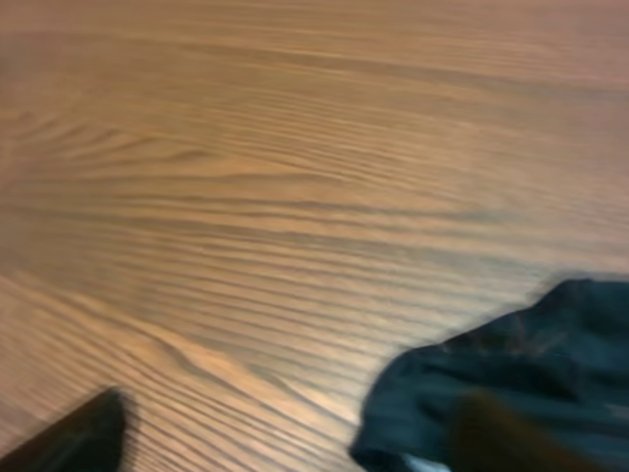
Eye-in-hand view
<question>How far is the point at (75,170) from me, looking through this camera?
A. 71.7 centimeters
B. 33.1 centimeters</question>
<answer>B. 33.1 centimeters</answer>
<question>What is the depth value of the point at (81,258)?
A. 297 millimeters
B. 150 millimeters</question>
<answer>A. 297 millimeters</answer>
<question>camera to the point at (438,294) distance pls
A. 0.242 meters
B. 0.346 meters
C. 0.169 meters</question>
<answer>A. 0.242 meters</answer>
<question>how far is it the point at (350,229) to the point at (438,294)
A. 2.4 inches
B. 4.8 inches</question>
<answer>A. 2.4 inches</answer>
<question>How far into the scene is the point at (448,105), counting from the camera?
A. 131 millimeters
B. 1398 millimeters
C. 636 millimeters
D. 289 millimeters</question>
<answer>D. 289 millimeters</answer>
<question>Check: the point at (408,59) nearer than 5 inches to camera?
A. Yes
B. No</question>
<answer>B. No</answer>
